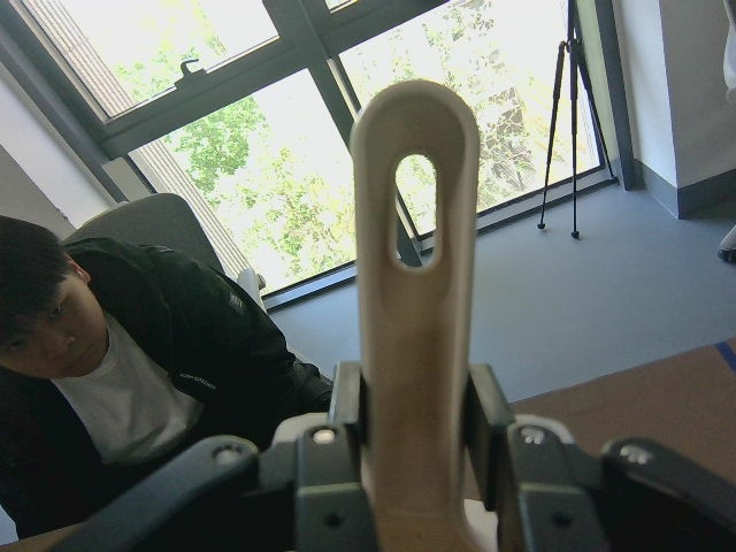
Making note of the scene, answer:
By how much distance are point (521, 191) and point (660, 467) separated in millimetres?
2586

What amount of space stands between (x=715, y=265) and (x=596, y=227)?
0.53 m

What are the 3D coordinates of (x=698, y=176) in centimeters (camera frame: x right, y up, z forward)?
(118.1, 35.4, 192.5)

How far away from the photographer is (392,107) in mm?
122

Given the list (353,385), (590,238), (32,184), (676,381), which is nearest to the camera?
(353,385)

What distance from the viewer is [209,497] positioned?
9.1 centimetres

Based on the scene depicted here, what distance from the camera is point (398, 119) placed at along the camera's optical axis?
12.4 centimetres

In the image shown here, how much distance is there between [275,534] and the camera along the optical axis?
10.4cm

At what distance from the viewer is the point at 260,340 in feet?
2.83

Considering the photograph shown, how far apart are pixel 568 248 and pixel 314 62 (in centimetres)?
126.8

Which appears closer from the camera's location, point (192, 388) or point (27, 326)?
point (27, 326)

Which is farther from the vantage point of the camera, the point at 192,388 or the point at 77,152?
the point at 77,152

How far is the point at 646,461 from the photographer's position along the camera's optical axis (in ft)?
0.32

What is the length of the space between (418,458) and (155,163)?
2653 millimetres

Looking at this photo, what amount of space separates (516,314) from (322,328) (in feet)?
2.99

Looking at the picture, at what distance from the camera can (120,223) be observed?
1.03 meters

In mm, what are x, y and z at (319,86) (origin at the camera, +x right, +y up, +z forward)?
(-222, 768, 2180)

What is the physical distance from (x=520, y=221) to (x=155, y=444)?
199.8cm

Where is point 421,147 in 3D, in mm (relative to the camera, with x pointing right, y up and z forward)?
(12, 30, 127)

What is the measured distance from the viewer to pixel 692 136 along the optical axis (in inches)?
72.44

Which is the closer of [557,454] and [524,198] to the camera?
[557,454]

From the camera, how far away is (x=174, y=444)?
32.82 inches

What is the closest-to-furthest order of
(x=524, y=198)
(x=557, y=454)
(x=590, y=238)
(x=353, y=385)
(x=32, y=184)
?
(x=557, y=454), (x=353, y=385), (x=32, y=184), (x=590, y=238), (x=524, y=198)
